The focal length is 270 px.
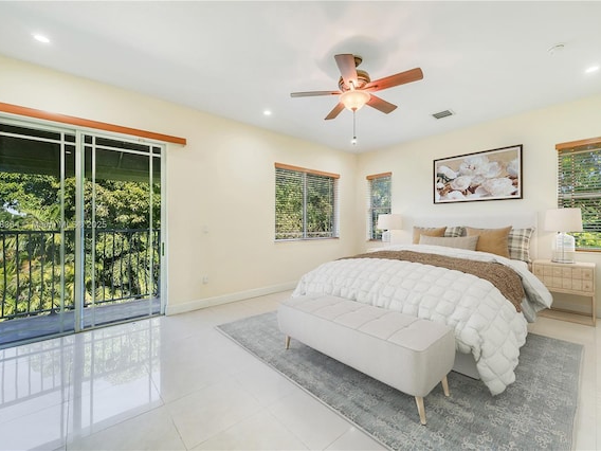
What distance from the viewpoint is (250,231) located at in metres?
4.29

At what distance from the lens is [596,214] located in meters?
3.20

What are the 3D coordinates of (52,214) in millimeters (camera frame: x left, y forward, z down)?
(2570, 2912, -114)

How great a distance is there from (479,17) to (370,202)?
392 cm

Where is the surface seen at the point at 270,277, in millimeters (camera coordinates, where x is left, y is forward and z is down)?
(492, 4549, 880)

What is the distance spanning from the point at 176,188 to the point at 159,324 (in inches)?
65.5

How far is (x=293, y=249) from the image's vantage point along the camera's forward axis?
16.0 ft

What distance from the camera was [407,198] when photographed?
194 inches

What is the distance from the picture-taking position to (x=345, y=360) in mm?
1867

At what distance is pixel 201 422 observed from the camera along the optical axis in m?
1.62

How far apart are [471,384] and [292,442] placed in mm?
1349

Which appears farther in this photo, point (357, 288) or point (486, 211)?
point (486, 211)

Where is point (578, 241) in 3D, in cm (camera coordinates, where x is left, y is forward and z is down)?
(-357, 333, 21)

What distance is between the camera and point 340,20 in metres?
2.03

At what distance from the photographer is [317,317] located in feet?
6.81

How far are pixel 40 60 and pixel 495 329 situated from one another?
14.9ft

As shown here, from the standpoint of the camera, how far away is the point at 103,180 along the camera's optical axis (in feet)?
10.4

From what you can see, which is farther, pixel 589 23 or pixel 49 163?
pixel 49 163

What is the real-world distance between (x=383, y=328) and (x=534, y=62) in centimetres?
289

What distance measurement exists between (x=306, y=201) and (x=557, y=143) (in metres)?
3.71

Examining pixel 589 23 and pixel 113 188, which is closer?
pixel 589 23

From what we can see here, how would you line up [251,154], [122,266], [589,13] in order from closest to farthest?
[589,13] < [122,266] < [251,154]

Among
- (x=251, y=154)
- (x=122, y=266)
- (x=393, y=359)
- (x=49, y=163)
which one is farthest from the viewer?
(x=251, y=154)
